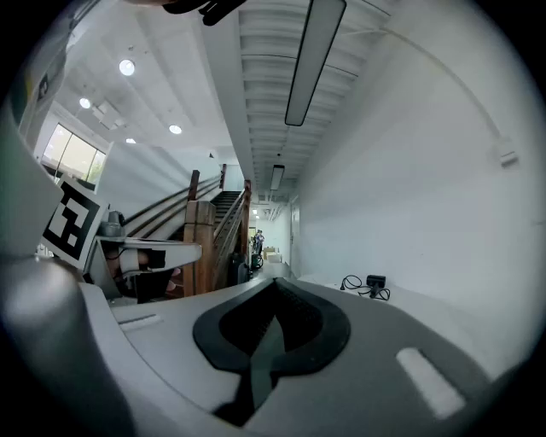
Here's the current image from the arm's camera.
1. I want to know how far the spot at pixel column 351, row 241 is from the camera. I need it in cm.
Depth: 109.6 centimeters.
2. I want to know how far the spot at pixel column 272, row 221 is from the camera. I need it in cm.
Depth: 611.0 centimeters.
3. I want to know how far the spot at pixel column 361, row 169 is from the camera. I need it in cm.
Depth: 96.0 centimeters.
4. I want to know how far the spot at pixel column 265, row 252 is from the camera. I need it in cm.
Depth: 598.2 centimeters.
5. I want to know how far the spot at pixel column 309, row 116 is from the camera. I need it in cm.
Depth: 141.2 centimeters.
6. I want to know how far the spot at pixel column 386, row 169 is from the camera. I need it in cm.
Depth: 68.5 centimeters.
